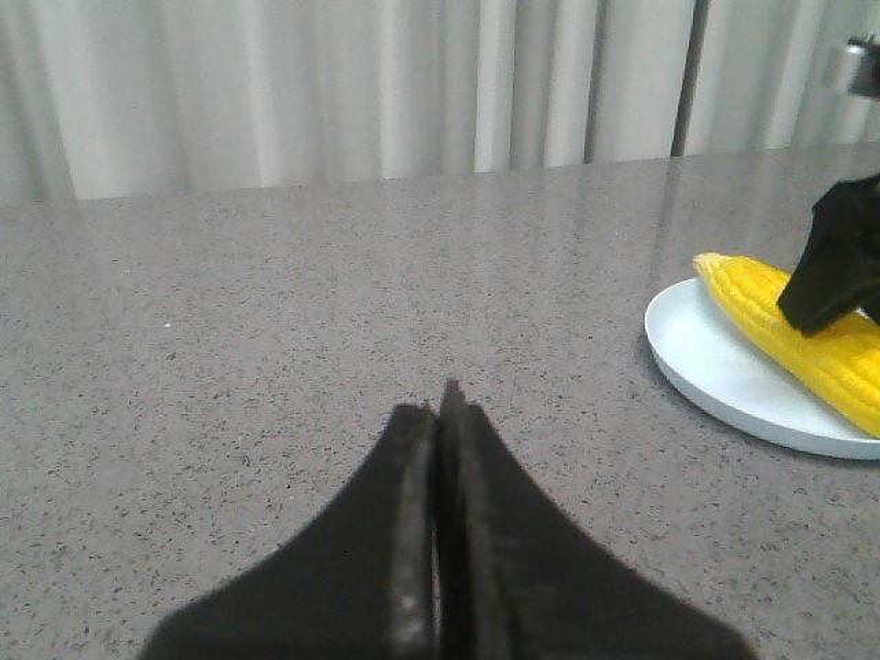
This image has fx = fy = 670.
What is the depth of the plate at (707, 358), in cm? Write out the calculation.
True size ≈ 14.2 cm
Opposite edges: (651, 303), (824, 454)
Apparent size = sqrt((824 - 651)^2 + (454 - 303)^2) = 230 px
Distance from the camera = focal length * true size / apparent size = 670 * 14.2 / 230 = 41.4 cm
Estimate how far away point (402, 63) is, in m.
0.70
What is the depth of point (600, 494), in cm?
32.6
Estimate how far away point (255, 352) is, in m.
0.44
